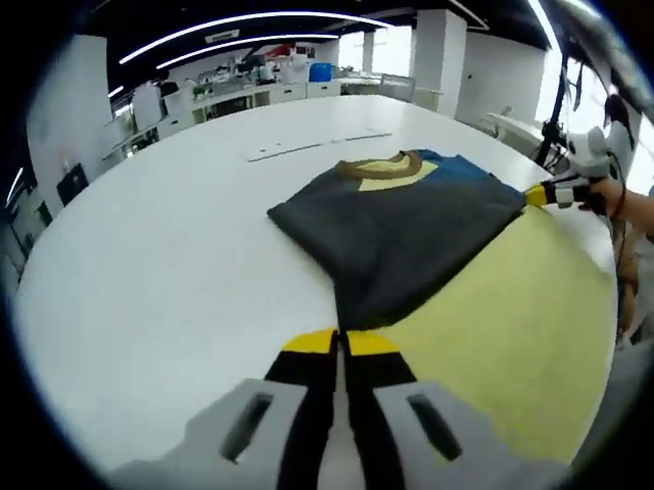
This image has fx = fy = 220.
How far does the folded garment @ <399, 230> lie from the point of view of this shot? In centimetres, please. Roughly 18.8 cm
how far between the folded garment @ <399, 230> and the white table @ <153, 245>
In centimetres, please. Roughly 27.4 cm
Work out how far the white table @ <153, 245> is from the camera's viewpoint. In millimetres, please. Roughly 188 mm
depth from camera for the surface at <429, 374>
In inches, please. Roughly 4.1 in
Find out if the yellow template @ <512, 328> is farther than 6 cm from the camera Yes
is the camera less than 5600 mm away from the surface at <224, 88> Yes
